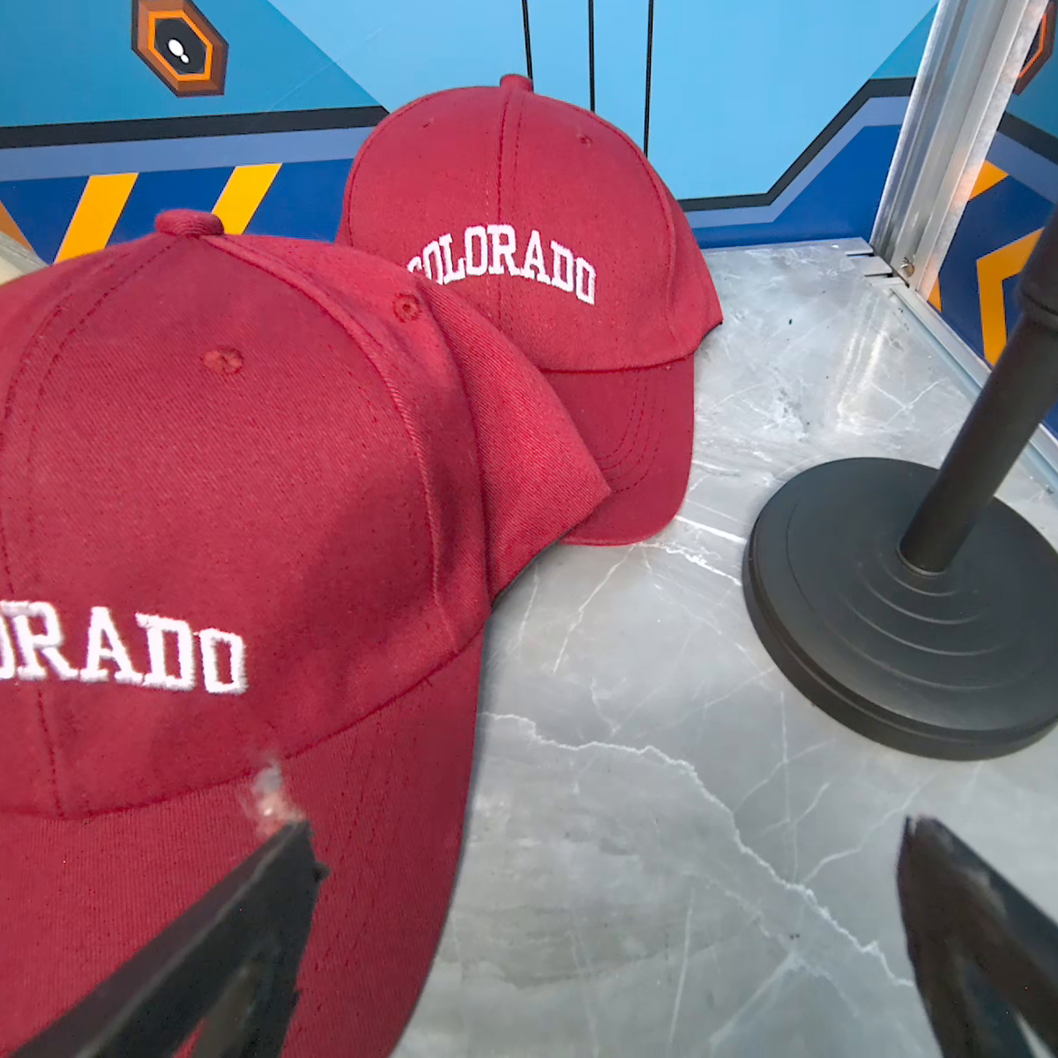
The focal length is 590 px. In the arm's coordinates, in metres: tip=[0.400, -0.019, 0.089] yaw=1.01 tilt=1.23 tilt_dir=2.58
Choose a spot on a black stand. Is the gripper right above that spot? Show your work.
Black stand: at (928, 629)
Spot straight below the gripper: (611, 957)
Error right in the picture ≈ 0.103 m
Error up in the picture ≈ 0.080 m
Picture right, in the arm's axes = (cos(yaw), sin(yaw)) = (cos(1.01), sin(1.01)) = (0.532, 0.847)
Picture up, in the arm's axes = (-sin(yaw), cos(yaw)) = (-0.847, 0.532)
Move = error right × picture right + error up × picture up = 0.103 × (0.532, 0.847) + 0.080 × (-0.847, 0.532) = (-0.013, 0.130) m
Target = tip + move = (0.400, -0.019) + (-0.013, 0.130) = (0.387, 0.111) m
Distance to move = √((-0.013)² + 0.130²) = 0.131 m
Lined up (within 0.02 m)? 0.131 ≥ 0.02, so no
